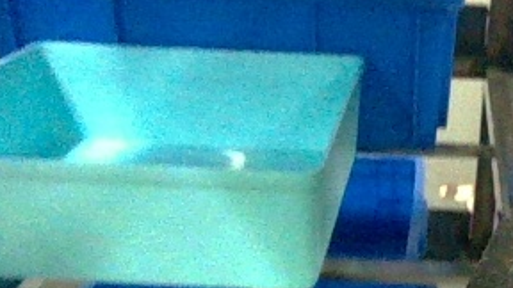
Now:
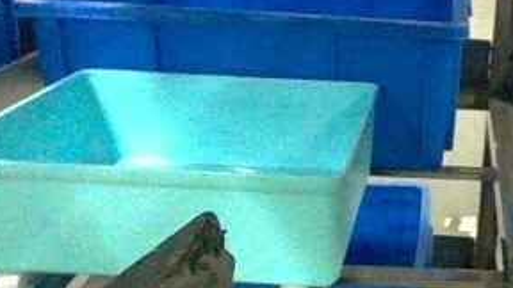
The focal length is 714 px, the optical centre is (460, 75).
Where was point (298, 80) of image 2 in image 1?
[275, 54]
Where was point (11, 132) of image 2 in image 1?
out of view
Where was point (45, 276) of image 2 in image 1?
out of view
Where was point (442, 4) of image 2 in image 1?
out of view
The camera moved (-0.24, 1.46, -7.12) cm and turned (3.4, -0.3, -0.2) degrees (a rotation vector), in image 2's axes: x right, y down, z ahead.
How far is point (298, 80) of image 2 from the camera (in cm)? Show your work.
Match in image 1: (275, 54)
Lens distortion: small
Without the rotation = (275, 54) rotated by (-3.4, 0.3, 0.2) degrees = (279, 96)
Shift in x = 279 - 298 = -19 px
Pixels from centre = 279 - 460 = -181 px
Depth = (focal length · move right - pixels from centre · move ahead) / shift = (714 · (-0.24) - (-181) · (-7.12)) / (-19) = (-171.36 - 1288.72) / (-19) = -1460.08 / (-19) = 76.8 cm
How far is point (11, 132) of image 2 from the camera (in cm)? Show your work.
Match in image 1: out of view, so can't triangulate
Depth by eye ≈ 63.8 cm
